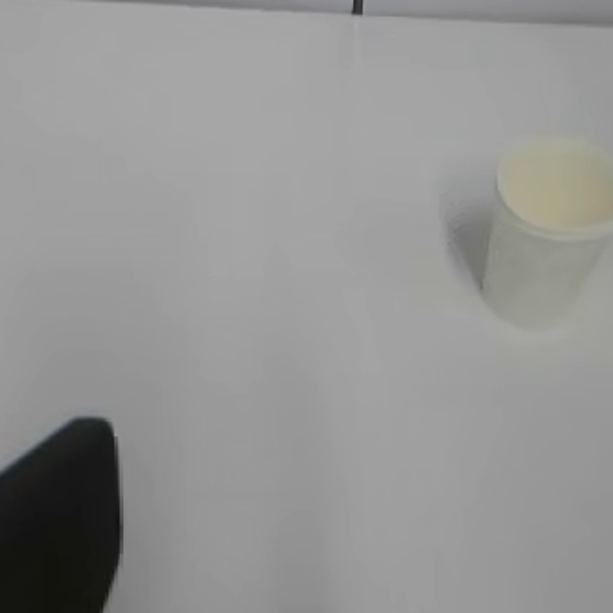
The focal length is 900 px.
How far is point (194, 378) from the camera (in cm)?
45.0
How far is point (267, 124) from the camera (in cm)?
59.8
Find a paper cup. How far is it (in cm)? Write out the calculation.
Location: (562, 203)
Endpoints: (544, 325), (570, 139)
Size in pixels = √((570 − 544)² + (325 − 139)²) = 188 px
Actual size ≈ 10.2 cm
Depth = focal length × actual size ÷ size in pixels = 900 × 10.2 ÷ 188 = 48.8 cm
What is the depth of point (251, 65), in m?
0.641
